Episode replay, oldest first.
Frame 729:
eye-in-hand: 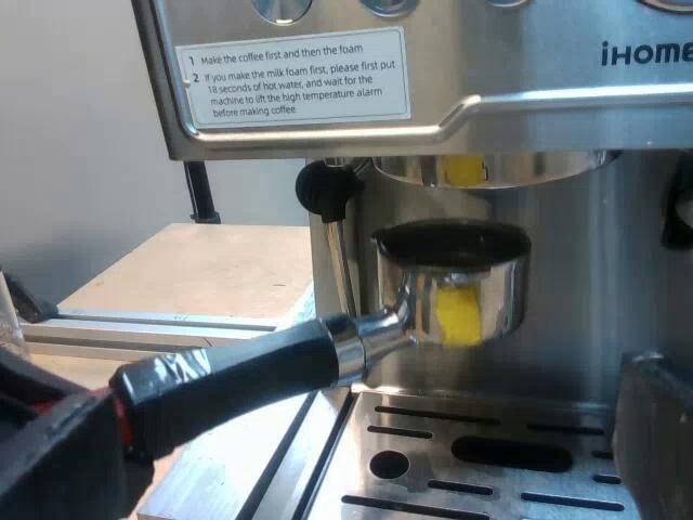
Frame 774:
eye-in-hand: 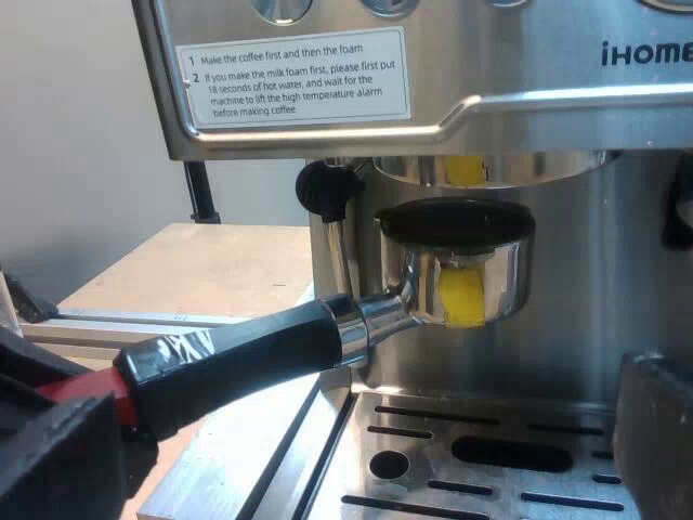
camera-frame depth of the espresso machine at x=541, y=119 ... 7in
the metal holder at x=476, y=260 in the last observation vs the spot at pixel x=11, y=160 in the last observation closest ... the metal holder at x=476, y=260 in the last observation
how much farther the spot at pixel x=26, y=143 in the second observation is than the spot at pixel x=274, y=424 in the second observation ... 40in
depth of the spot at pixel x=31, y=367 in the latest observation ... 8in
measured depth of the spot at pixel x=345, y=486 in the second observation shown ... 12in
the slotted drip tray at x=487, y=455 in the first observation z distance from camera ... 13in
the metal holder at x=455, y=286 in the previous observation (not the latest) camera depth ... 10in
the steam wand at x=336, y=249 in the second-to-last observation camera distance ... 13in
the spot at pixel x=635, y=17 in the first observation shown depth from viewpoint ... 6in
